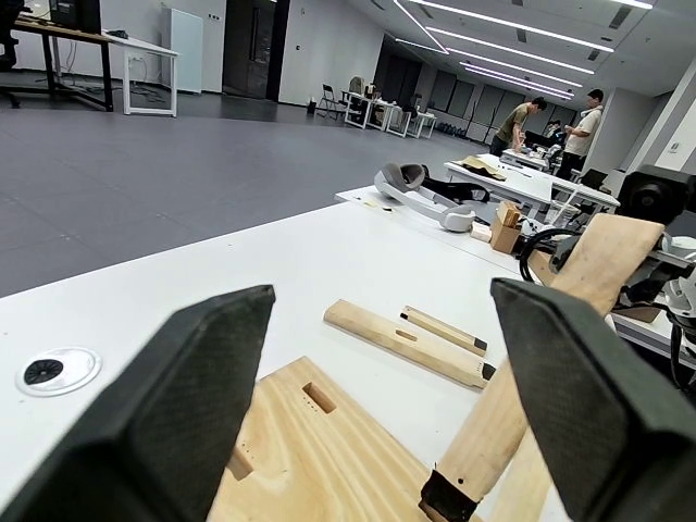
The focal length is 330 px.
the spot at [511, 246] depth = 88.3 centimeters
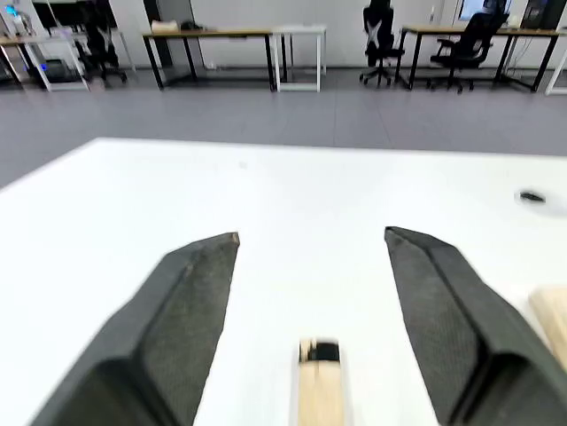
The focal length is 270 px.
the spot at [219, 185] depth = 39.3 centimeters
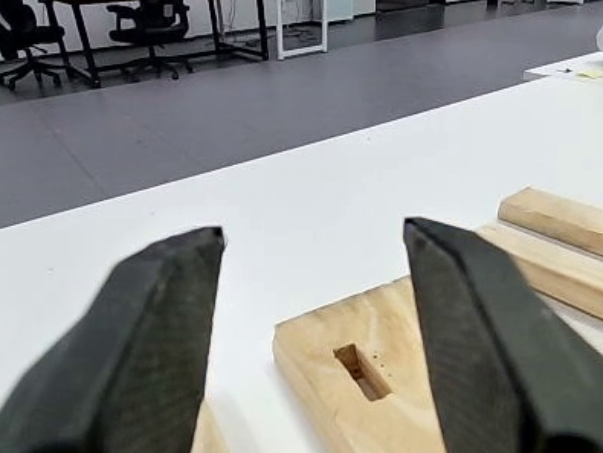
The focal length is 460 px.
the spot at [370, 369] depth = 22.7 centimeters
